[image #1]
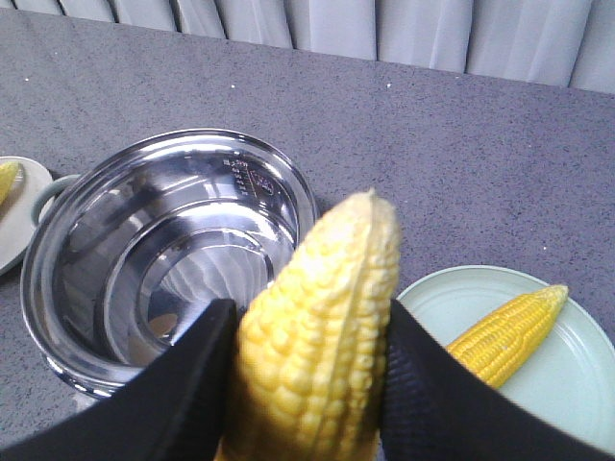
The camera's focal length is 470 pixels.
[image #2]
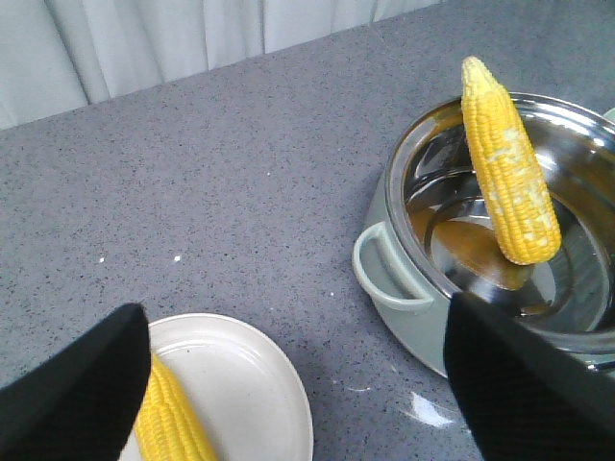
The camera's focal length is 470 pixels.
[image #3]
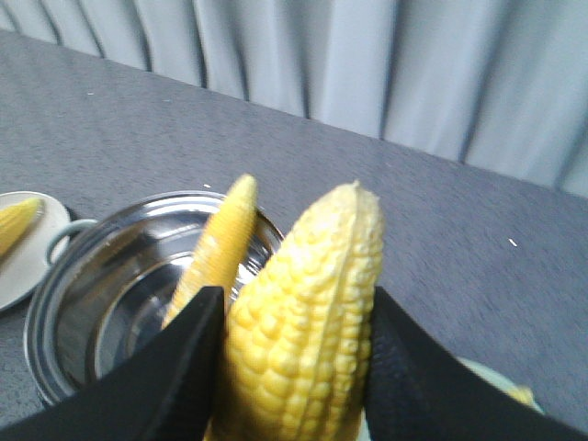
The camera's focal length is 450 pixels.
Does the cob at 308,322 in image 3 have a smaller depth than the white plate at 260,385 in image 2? yep
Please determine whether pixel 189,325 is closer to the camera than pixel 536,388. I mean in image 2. nope
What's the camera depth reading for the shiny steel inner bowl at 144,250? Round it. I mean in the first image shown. 0.48 metres
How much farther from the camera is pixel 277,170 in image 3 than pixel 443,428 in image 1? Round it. 0.61 metres
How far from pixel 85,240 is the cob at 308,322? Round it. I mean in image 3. 0.41 metres
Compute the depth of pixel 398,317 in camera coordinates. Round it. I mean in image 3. 0.10 metres
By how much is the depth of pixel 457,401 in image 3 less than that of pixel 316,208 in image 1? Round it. 0.32 metres
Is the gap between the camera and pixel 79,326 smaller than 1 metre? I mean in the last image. yep
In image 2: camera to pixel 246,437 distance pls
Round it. 0.36 metres
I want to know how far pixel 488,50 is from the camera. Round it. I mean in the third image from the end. 0.62 metres
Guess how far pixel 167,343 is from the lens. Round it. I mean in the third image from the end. 0.45 metres
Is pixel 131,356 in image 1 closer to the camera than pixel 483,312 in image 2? nope
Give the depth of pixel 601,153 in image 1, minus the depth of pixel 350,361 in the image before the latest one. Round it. 0.14 metres
